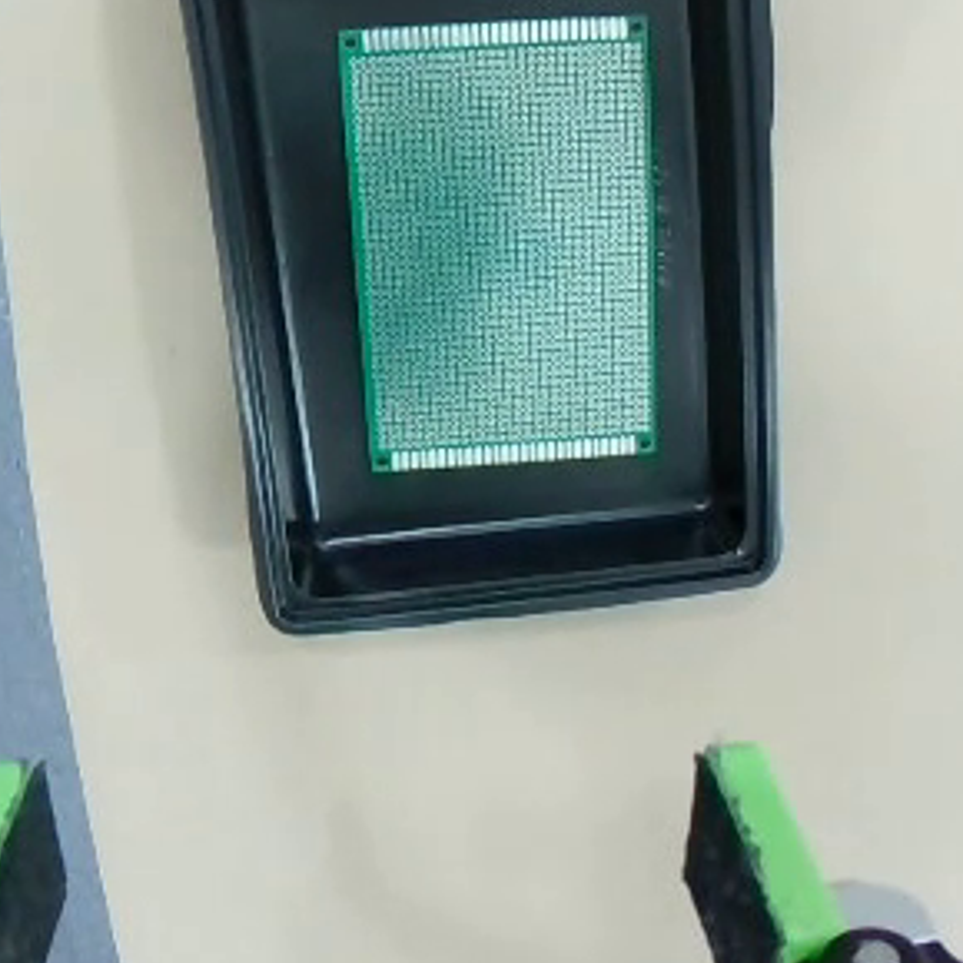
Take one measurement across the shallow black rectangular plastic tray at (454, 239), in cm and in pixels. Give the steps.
Real span ≈ 13.5 cm
Endpoints: (219, 263), (767, 208)
Apparent span = √((767 − 219)² + (263 − 208)²) = 551 px
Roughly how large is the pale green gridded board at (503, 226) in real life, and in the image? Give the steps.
Real span ≈ 11.9 cm
Endpoints: (492, 25), (517, 462)
Apparent span = √((517 − 492)² + (462 − 25)²) = 438 px
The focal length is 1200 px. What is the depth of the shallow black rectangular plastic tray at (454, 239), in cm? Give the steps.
Depth = focal length × real span / apparent span = 1200 × 13.5 / 551 = 29.4 cm
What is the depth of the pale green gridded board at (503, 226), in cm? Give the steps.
Depth = focal length × real span / apparent span = 1200 × 11.9 / 438 = 32.6 cm
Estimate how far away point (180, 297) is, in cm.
32.0
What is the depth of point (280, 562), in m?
0.31
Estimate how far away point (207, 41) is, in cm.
26.8
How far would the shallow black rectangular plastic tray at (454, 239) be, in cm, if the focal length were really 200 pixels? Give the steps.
Depth = focal length × real span / apparent span = 200 × 13.5 / 551 = 4.9 cm
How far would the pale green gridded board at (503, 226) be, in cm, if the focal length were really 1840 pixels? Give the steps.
Depth = focal length × real span / apparent span = 1840 × 11.9 / 438 = 50.0 cm
